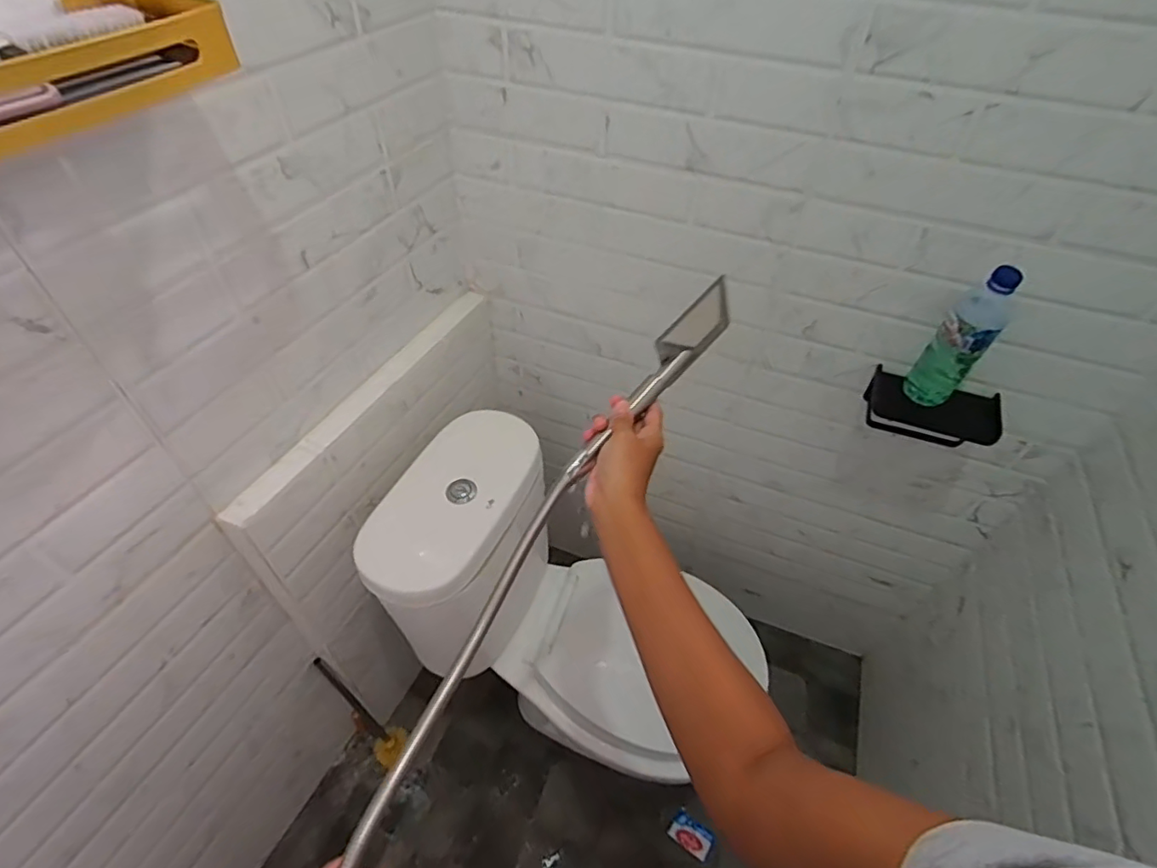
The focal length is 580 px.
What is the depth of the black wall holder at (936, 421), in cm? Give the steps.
Edges: (863, 395), (1003, 430)
Physical span ~ 22.7 cm
Span in the image = sqrt((1003 - 863)**2 + (430 - 395)**2) = 144 px
Depth = focal length * physical span / span in the image = 580 * 22.7 / 144 = 91.4 cm
